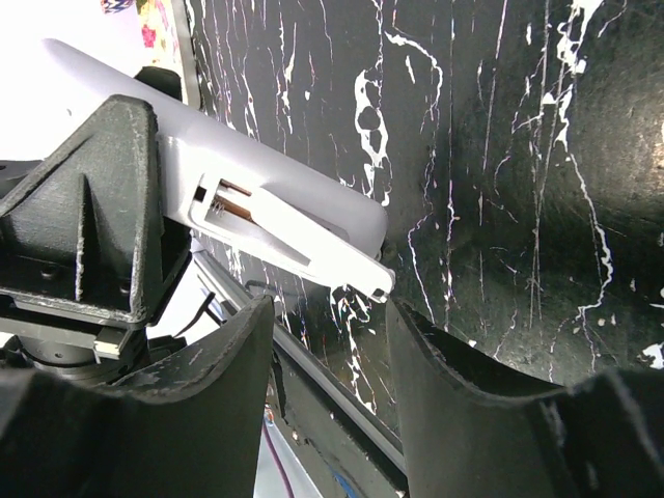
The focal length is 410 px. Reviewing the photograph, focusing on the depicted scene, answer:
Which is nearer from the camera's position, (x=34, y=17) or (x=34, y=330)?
(x=34, y=330)

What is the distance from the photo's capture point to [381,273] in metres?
0.145

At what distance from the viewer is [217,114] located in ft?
1.323

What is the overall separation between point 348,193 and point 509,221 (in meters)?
0.059

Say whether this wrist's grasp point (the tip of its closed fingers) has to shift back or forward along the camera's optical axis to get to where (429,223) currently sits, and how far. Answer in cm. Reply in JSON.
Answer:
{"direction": "forward", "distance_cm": 2.2}

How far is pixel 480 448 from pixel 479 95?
11.4cm

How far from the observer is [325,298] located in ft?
0.923

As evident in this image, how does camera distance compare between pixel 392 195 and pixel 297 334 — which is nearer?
pixel 392 195

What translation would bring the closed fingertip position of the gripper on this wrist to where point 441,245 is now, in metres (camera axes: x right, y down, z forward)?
(0.045, -0.023, 0.019)

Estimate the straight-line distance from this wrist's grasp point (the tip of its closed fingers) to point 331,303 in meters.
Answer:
0.127

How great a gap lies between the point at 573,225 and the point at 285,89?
7.77 inches

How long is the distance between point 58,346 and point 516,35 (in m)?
0.220

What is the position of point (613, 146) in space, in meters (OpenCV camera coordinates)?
(0.071, -0.027, 0.103)

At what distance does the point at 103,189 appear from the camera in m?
0.139

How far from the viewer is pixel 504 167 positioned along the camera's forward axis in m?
0.132

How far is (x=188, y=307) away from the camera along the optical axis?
2.478ft

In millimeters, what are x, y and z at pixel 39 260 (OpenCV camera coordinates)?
(-118, 3, 159)

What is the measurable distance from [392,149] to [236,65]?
206 millimetres

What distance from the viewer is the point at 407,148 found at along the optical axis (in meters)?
0.172

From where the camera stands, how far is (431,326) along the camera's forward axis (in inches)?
4.38

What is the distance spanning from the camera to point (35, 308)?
0.506 feet

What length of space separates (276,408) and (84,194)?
1.175ft

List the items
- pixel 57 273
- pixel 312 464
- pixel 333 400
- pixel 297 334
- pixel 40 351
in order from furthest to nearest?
1. pixel 312 464
2. pixel 297 334
3. pixel 333 400
4. pixel 40 351
5. pixel 57 273

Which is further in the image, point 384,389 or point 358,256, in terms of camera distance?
point 384,389

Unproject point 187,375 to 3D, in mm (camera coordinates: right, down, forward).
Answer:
(-29, 24, 78)

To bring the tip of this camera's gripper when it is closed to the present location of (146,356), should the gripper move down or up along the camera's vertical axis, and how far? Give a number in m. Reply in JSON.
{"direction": "down", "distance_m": 0.042}

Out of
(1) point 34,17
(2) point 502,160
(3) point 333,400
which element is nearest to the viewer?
(2) point 502,160
